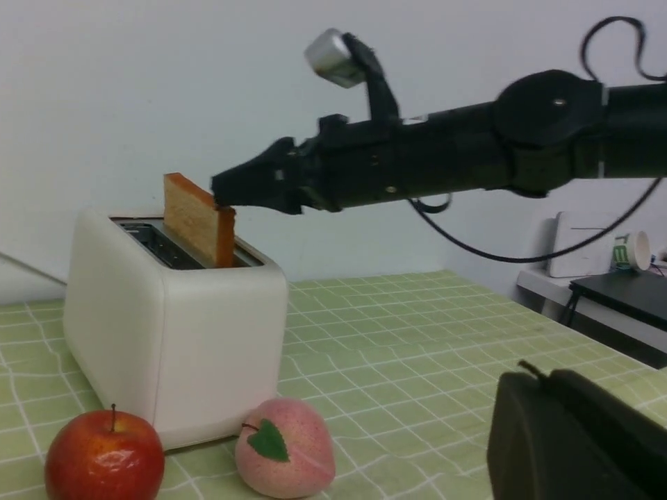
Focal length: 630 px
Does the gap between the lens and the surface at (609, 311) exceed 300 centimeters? No
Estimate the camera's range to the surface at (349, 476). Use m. 0.551 meters
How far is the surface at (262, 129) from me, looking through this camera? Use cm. 87.9 centimeters
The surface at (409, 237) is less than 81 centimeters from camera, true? No
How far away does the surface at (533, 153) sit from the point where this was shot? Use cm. 42.1 centimeters
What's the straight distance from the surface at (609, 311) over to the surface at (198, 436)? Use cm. 100.0 centimeters
